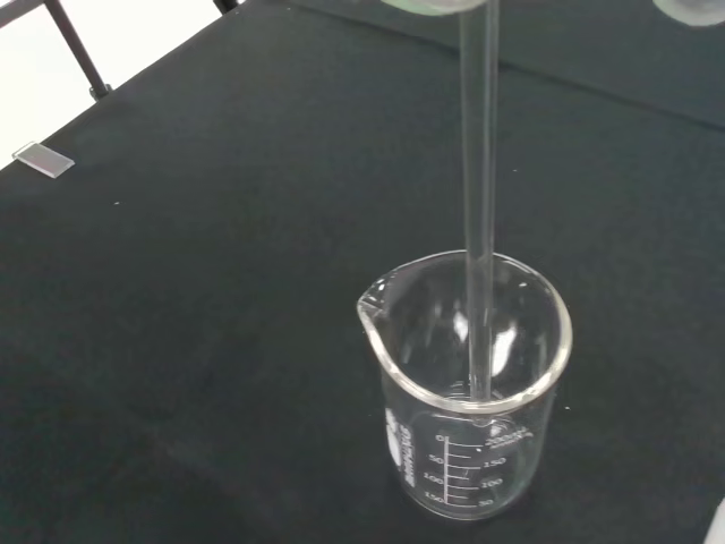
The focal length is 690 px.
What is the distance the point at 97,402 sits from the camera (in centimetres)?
33.8

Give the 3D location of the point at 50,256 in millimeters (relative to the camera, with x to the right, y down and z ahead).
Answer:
(-184, -9, 408)

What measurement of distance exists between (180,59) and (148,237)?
193 millimetres

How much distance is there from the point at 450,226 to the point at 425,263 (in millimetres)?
146

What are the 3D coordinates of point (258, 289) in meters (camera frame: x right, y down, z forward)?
(-0.059, 0.009, 0.378)

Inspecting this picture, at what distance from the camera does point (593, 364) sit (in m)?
0.331

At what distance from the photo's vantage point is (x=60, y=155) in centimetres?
47.1

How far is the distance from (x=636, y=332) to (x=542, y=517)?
0.108 meters

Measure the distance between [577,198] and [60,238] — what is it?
0.307 m

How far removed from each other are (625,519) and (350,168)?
25.6 centimetres

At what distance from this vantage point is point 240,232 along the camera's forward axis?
1.341ft

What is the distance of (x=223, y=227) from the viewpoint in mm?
413

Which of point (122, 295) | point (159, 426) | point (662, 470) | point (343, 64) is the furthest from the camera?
point (343, 64)

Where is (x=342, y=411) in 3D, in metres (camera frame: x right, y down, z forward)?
(-0.011, 0.065, 0.324)

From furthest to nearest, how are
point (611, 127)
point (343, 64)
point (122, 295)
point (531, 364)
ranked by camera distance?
point (343, 64) → point (611, 127) → point (122, 295) → point (531, 364)

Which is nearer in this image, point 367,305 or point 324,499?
point 367,305

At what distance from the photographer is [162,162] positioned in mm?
458

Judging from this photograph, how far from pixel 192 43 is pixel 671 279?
398 millimetres

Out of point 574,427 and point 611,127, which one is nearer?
point 574,427

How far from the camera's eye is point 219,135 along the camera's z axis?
472 millimetres

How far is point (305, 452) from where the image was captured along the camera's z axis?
31.2 cm

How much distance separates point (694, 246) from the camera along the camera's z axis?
0.374 metres
